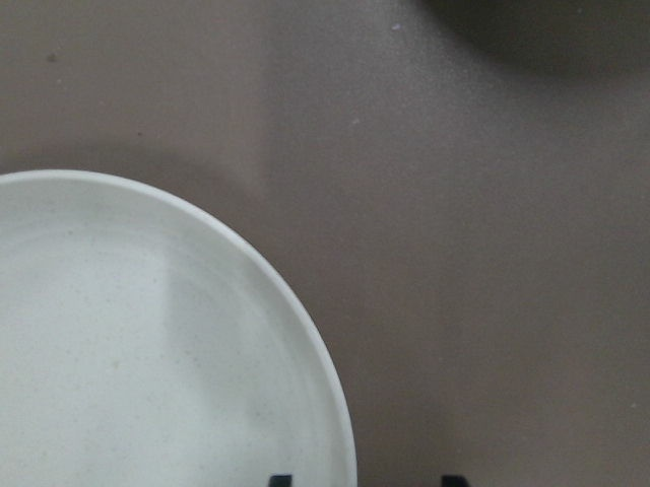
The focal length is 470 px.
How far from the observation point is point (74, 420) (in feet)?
0.605

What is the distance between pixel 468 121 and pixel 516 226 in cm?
4.5

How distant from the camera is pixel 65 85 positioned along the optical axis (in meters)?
0.194

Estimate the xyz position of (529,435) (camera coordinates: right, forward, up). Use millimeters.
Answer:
(79, 182, -76)

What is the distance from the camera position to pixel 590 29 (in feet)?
0.579

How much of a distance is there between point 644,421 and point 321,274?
136mm

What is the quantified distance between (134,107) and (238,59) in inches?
1.84

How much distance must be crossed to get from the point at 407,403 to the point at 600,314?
3.22 inches

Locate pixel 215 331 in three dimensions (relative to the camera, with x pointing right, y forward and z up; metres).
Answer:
(-0.042, 0.180, -0.034)

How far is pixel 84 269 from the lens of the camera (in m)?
0.184

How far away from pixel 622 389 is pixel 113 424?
0.648ft

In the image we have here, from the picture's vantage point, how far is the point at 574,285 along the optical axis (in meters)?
0.180

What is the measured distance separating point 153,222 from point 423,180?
104mm

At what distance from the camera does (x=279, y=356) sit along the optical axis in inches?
6.91

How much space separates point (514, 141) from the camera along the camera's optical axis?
181mm

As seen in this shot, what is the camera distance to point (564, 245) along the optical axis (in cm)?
18.0

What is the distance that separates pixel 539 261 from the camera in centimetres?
18.1

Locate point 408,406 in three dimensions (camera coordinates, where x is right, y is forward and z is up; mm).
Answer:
(33, 185, -65)
